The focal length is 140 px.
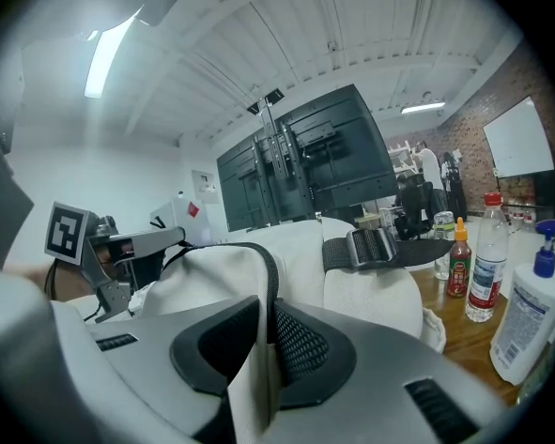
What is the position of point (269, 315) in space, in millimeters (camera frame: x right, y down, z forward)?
(-5, 74, 99)

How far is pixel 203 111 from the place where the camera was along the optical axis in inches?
68.56

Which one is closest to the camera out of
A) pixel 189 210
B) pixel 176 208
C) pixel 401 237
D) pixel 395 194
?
pixel 395 194

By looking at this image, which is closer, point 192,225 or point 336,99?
point 336,99

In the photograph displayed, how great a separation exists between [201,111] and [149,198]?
1.550 metres

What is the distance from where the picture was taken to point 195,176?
211.0cm

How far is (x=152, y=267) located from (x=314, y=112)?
3.327ft

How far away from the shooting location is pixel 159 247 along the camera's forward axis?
0.493 feet

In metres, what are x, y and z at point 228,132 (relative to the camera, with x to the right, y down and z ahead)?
(-0.883, -1.661, 2.299)

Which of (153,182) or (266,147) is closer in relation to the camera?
(266,147)

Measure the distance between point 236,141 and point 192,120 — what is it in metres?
1.120

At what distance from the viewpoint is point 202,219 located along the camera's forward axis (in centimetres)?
167.5

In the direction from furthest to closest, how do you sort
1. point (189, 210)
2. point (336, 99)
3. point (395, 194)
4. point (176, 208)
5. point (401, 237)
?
point (401, 237) > point (189, 210) > point (176, 208) > point (336, 99) > point (395, 194)

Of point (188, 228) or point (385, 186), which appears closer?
point (385, 186)

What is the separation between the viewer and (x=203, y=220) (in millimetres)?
1689

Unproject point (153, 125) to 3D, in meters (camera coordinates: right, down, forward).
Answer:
(-1.929, -1.555, 1.526)

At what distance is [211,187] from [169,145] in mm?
1077

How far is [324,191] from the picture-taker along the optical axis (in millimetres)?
741

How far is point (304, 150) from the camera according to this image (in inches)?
25.59

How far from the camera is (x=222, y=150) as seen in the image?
273.5 cm

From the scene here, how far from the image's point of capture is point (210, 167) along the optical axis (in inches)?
95.16

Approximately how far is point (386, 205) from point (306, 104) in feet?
9.270

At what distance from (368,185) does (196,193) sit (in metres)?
2.284
